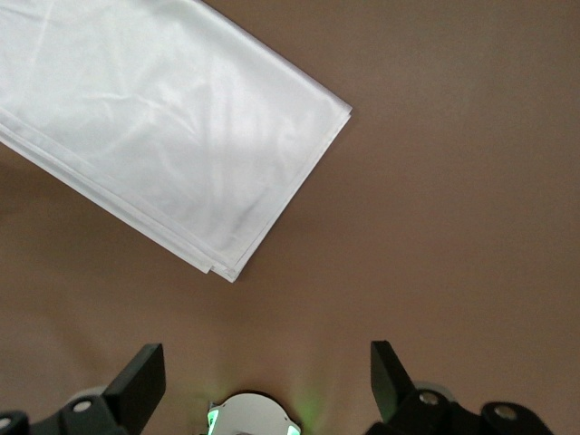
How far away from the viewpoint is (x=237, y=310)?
0.56 meters

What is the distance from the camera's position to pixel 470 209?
0.48 metres

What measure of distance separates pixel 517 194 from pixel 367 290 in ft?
0.81

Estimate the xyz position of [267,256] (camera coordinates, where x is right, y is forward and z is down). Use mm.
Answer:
(-37, 530, 56)

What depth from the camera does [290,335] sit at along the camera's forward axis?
573 millimetres

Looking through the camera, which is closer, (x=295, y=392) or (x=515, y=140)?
(x=515, y=140)

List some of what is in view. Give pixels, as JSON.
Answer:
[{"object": "white cloth", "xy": [164, 135]}]

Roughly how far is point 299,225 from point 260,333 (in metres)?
0.20

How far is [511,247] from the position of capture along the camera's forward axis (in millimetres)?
496

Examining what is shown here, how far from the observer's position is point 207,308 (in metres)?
0.56

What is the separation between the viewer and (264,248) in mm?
527

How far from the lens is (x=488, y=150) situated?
45.3cm

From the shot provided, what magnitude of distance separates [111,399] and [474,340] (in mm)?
570

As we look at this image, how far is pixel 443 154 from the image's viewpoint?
458 mm

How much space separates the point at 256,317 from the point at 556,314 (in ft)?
1.51

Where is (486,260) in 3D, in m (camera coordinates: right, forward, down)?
(0.280, 0.504, 0.060)
